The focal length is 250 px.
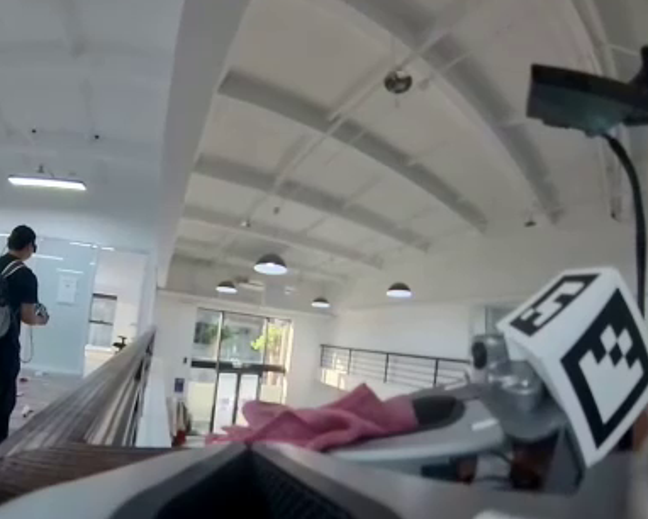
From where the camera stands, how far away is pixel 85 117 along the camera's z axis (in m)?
2.29

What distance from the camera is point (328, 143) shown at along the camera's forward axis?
11.714ft

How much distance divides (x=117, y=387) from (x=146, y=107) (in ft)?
11.72

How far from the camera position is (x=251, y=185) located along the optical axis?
402.1 centimetres

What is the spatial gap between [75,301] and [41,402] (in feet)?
6.71

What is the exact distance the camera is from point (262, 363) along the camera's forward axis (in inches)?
268.77

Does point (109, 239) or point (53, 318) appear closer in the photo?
point (53, 318)

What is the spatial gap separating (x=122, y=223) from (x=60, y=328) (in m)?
2.15

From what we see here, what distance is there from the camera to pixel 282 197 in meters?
4.36

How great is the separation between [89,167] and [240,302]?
492.3cm

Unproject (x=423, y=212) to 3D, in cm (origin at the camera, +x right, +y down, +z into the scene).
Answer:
(198.8, -95.0, 534.3)

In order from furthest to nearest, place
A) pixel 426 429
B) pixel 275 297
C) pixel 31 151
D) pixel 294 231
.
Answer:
1. pixel 275 297
2. pixel 294 231
3. pixel 31 151
4. pixel 426 429

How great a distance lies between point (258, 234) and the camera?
544.3cm

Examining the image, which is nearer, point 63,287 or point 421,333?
point 63,287

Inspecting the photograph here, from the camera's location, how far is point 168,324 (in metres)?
5.88

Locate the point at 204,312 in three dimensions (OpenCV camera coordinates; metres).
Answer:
(-3.257, 1.418, 6.367)

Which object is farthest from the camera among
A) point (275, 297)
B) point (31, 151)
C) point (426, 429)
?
point (275, 297)

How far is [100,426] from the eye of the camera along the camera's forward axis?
0.14 m

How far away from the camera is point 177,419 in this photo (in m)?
5.23

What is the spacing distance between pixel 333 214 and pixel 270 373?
4929 mm

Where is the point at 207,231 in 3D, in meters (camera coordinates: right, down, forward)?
(-2.681, -0.751, 5.658)

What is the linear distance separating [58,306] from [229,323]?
4.52 meters

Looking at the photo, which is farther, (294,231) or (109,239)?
(294,231)
